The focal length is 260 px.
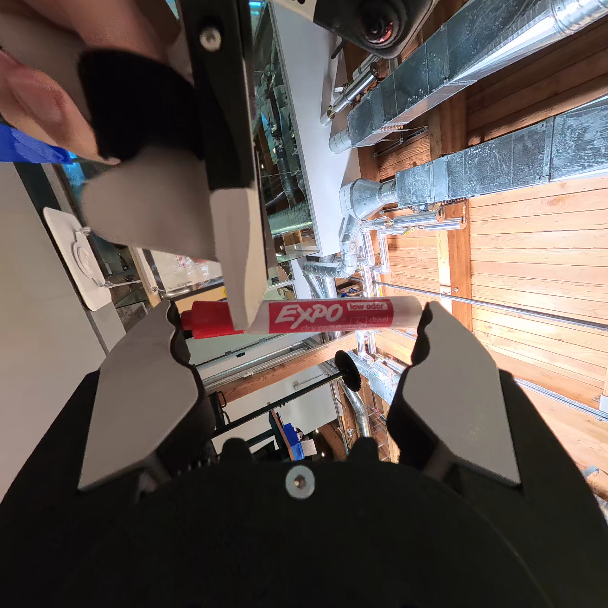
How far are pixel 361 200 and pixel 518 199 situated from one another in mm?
1392

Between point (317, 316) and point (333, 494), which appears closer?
point (333, 494)

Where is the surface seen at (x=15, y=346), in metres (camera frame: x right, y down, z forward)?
(-0.380, 0.056, 0.336)

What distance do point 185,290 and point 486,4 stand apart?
2094 millimetres

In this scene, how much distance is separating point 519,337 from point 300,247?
292.2 cm

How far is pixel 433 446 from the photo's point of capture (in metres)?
0.061

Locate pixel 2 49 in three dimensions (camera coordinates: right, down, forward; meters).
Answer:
(-0.101, -0.085, 0.085)

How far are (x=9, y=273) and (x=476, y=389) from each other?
562 mm

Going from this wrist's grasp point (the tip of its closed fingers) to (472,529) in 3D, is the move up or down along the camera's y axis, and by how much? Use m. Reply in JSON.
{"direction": "down", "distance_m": 0.046}

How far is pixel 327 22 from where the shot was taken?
122 millimetres

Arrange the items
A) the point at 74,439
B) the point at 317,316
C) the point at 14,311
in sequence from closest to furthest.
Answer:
the point at 74,439
the point at 317,316
the point at 14,311

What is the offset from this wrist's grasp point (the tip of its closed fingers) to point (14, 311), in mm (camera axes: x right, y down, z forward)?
(-399, 18, 207)

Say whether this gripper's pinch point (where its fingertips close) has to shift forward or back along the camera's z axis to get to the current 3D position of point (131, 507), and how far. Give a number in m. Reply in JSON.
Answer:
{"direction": "back", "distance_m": 0.096}

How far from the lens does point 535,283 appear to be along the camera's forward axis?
84.85 inches

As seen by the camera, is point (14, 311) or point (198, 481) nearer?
point (198, 481)

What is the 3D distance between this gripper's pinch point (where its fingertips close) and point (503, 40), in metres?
2.066

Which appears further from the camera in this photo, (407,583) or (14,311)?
(14,311)

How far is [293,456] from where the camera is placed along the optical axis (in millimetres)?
2296

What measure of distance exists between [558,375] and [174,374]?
313.8cm

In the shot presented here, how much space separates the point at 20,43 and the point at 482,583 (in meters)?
0.184

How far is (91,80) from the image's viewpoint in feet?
0.260

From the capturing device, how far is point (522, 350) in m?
2.426

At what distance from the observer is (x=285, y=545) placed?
0.042m

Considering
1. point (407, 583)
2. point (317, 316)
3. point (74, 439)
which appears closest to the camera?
point (407, 583)

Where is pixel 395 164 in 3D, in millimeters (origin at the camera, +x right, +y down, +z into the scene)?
(1113, -1695, 3107)

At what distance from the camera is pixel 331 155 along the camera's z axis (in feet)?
10.091

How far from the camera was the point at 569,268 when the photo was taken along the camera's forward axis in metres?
1.925
